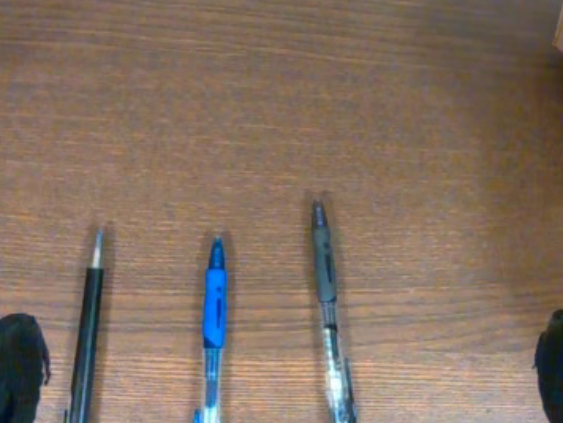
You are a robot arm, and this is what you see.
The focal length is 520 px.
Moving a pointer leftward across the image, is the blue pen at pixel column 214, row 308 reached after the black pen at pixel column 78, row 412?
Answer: no
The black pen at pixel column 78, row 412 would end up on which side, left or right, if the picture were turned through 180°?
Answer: right
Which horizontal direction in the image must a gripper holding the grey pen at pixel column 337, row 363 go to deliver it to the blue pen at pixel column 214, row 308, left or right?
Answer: left
